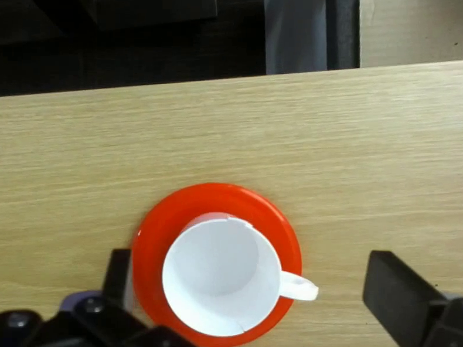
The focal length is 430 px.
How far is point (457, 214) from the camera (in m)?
0.339
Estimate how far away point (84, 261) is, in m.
0.364
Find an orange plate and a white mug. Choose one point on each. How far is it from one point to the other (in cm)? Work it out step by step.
Orange plate: at (204, 198), depth ≈ 34.1 cm
White mug: at (225, 280), depth ≈ 33.5 cm
Offset across the image ≈ 6.6 cm
Depth offset = 34.1 − 33.5 = 0.6 cm
Total distance = √(offset across the image² + depth offset²) = √(6.6² + 0.6²) = 6.6 cm
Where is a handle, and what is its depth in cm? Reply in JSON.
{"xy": [298, 289], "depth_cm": 31.8}
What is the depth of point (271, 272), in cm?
31.4
